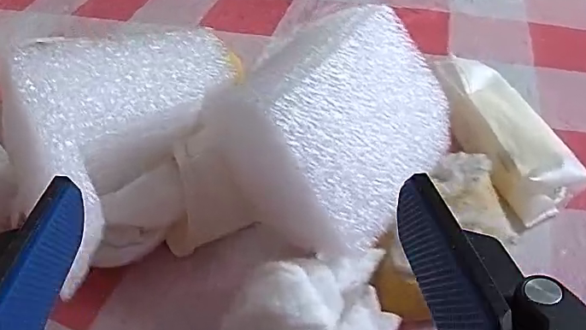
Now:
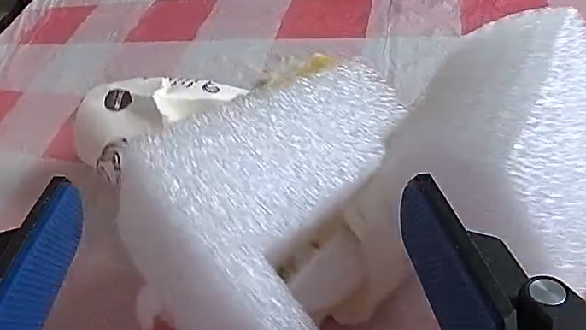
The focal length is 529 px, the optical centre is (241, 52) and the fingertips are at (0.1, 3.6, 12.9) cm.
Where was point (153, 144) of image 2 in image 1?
[21, 55]
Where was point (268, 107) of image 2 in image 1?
[116, 47]
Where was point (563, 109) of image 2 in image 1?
[353, 84]
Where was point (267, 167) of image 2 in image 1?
[104, 92]
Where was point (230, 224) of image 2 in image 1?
[63, 126]
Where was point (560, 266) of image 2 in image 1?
[332, 217]
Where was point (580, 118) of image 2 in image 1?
[374, 96]
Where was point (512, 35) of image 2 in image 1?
[332, 22]
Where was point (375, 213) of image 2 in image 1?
[202, 157]
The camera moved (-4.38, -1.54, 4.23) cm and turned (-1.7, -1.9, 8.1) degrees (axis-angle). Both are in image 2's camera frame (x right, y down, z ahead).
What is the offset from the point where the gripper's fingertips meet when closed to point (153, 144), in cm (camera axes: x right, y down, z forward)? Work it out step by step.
Same point in image 1: (21, 55)
Lens distortion: too large to triangulate
Estimated depth ≈ 11.9 cm
Right of the camera = (x - centre x) · depth / focal length = (153 - 241) · 11.9 / 529 = -2.0 cm
Down from the camera = (y - centre y) · depth / focal length = (144 - 52) · 11.9 / 529 = 2.1 cm
From the fingertips = (right, down, depth) - fingertips = (-2.0, 2.1, 11.9) - (0.1, 3.6, 12.9) = (-2.1, -1.5, -1.0) cm
If I closed now, would that point be between the fingertips? maybe
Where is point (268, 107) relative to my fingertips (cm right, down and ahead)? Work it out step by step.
Same point in image 1: (116, 47)
Lens distortion: small
With the camera's turn undone = (116, 47) rotated by (1.7, 1.9, -8.1) degrees = (134, 48)
Parallax in x = 134 - 268 = -134 px
Pixels from centre = 134 - 241 = -107 px
Depth = (focal length · move right - pixels from centre · move ahead) / parallax = (529 · (-4.38) - (-107) · 4.23) / (-134) = (-2317.02 - (-452.61)) / (-134) = -1864.41 / (-134) = 13.9 cm
Right of the camera = (x - centre x) · depth / focal length = (268 - 241) · 13.9 / 529 = 0.7 cm
Down from the camera = (y - centre y) · depth / focal length = (107 - 52) · 13.9 / 529 = 1.4 cm
From the fingertips = (right, down, depth) - fingertips = (0.7, 1.4, 13.9) - (0.1, 3.6, 12.9) = (0.6, -2.2, 1.0) cm
If I closed now, would that point be between the fingertips? no
